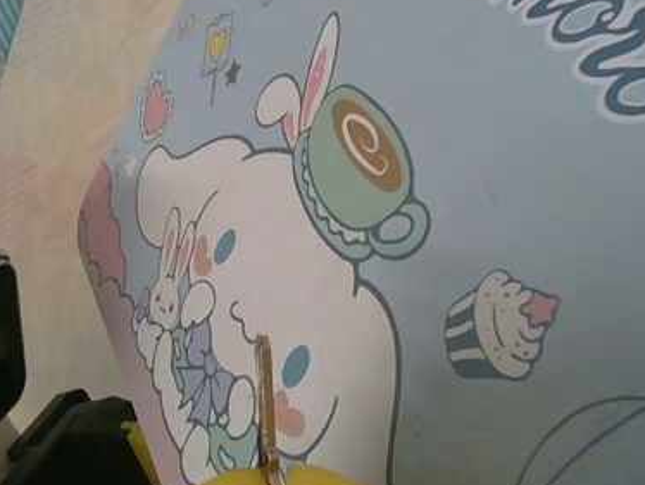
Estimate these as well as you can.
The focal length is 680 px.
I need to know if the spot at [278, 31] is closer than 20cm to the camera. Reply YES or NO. YES
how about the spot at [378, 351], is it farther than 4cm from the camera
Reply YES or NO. YES
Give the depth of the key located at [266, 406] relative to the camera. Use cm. 11.1
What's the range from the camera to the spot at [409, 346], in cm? 10.0
